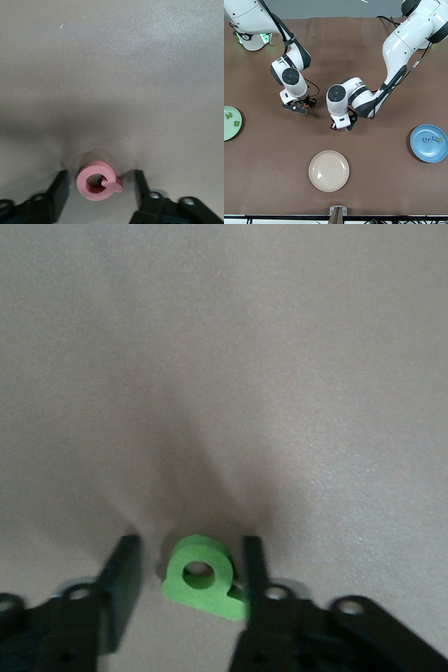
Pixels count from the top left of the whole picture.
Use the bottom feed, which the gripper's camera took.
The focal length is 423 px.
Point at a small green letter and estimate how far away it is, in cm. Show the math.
Position in the image: (199, 592)
Edge pixels: (200, 610), (222, 543)
Size in pixels = sqrt((222 - 200)^2 + (610 - 543)^2) = 71 px
Physical size ≈ 2.5 cm
Distance from the camera = focal length * physical size / size in pixels = 423 * 2.5 / 71 = 14.9 cm
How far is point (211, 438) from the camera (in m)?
0.15
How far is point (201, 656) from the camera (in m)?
0.16
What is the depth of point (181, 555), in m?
0.15
